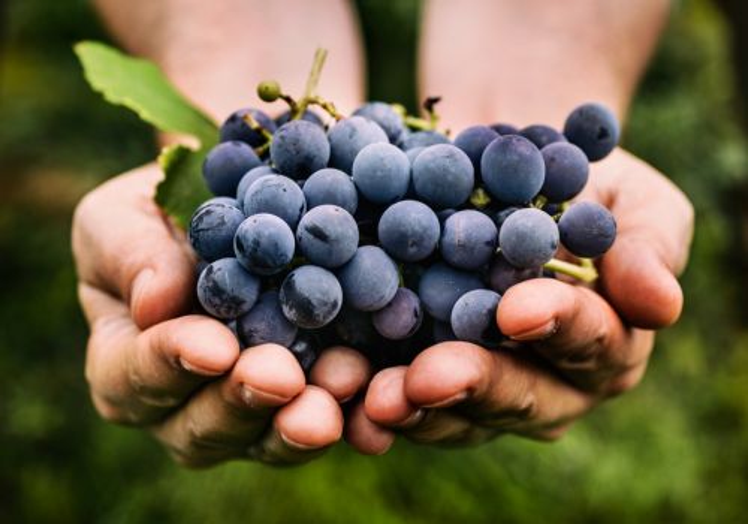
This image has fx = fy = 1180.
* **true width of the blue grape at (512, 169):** 15 millimeters.
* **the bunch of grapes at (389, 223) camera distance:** 282 millimeters.
